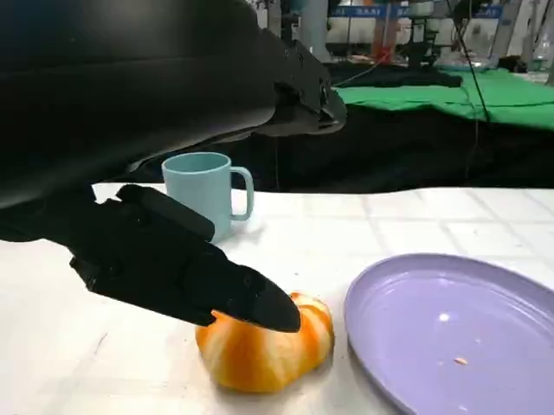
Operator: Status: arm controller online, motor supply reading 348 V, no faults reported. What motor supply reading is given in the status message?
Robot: The motor supply reading is 348 V.
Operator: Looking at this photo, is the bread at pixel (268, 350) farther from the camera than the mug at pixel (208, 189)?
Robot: no
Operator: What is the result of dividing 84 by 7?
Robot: Twelve
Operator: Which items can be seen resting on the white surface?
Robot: A mug, a bread roll and a plate
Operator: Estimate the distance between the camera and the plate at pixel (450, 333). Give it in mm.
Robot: About 284mm from the camera.
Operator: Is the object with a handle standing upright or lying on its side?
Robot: Standing upright
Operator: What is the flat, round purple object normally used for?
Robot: Serving or holding food
